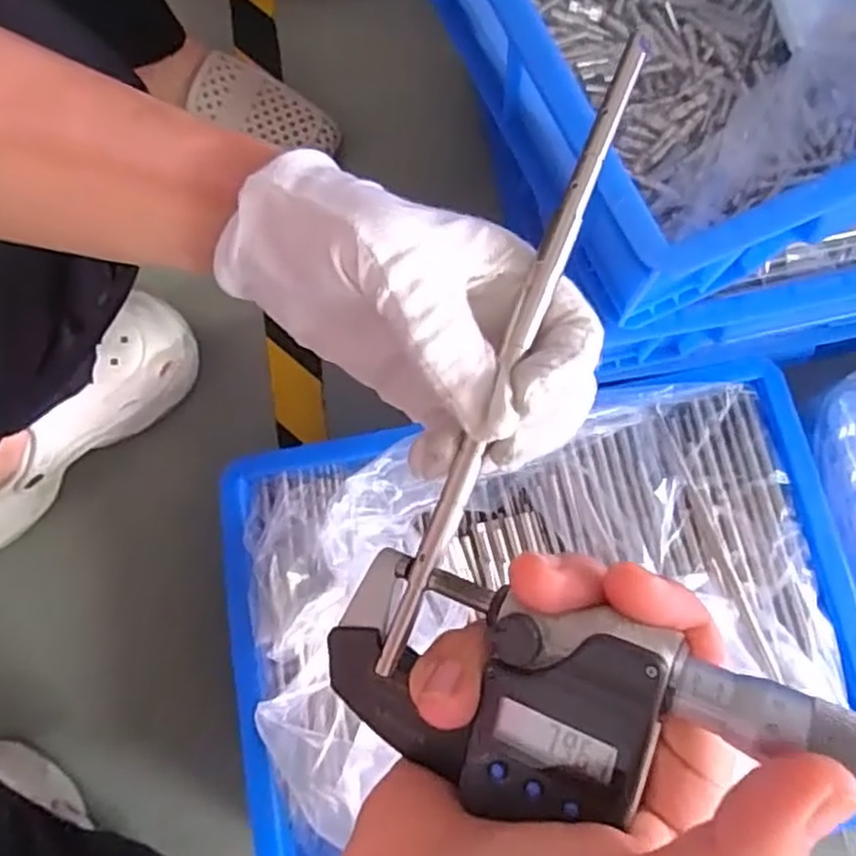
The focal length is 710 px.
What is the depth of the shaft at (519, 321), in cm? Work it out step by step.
Opposite edges: (641, 38), (381, 676)
True size: about 20.6 cm
Apparent size = sqrt((641 - 381)^2 + (676 - 38)^2) = 689 px
Depth = focal length * true size / apparent size = 710 * 20.6 / 689 = 21.2 cm
